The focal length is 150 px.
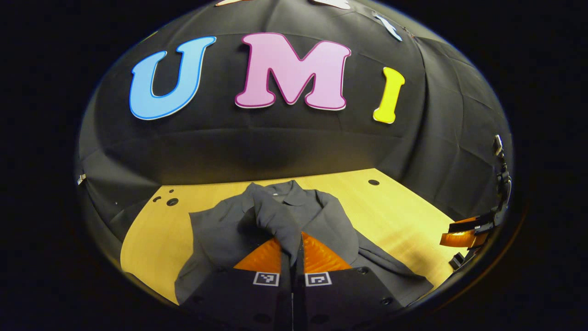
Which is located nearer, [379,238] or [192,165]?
[379,238]

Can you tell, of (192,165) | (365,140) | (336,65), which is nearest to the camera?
(336,65)

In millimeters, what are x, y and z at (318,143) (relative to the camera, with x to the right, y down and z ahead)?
(93, -102, 534)

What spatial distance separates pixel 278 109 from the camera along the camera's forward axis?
42.1 cm

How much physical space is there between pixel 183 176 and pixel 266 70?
53.0cm

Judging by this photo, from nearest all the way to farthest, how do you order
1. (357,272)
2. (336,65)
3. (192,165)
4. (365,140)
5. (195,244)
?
(357,272) < (195,244) < (336,65) < (192,165) < (365,140)

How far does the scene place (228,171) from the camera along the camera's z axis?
517mm

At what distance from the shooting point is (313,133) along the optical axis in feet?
1.65

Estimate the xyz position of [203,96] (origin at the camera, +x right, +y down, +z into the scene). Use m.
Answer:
(-0.259, -0.234, 0.322)

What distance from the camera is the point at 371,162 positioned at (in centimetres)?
67.9

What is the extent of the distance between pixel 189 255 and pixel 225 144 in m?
0.39

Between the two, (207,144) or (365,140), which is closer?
(207,144)

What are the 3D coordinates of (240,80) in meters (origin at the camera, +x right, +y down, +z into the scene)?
(-0.150, -0.284, 0.330)

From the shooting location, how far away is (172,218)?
0.32 meters

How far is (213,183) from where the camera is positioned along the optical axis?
53.9cm

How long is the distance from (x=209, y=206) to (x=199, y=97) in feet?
1.27

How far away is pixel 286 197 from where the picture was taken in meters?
0.48

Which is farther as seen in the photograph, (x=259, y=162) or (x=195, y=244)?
(x=259, y=162)

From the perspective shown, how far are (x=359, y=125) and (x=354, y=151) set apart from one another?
0.14m

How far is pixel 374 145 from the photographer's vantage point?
0.61 metres

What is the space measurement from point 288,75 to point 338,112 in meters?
0.23

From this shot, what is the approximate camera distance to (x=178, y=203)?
396 mm

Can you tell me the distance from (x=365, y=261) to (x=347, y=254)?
4.9 cm
